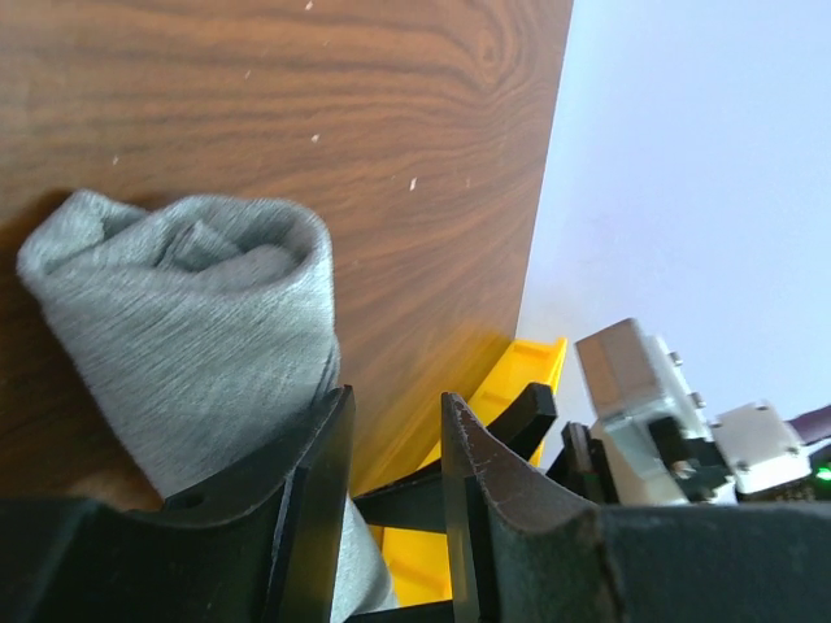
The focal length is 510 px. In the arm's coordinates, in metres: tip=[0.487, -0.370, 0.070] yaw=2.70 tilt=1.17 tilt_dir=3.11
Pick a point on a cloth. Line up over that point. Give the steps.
Cloth: at (188, 310)
Going straight down, the gripper lands at: (252, 358)
Offset right in the image ≈ -0.045 m
Offset up in the image ≈ 0.043 m
Image right, in the arm's axes = (cos(yaw), sin(yaw)) = (cos(2.70), sin(2.70)) = (-0.904, 0.427)
Image up, in the arm's axes = (-sin(yaw), cos(yaw)) = (-0.427, -0.904)
Move = offset right × image right + offset up × image up = -0.045 × (-0.904, 0.427) + 0.043 × (-0.427, -0.904) = (0.022, -0.058) m
Target = tip + move = (0.487, -0.370) + (0.022, -0.058) = (0.509, -0.428) m
Distance to move = √(0.022² + (-0.058)²) = 0.062 m
Lined up before the move (within 0.02 m)? 0.062 ≥ 0.02, so no
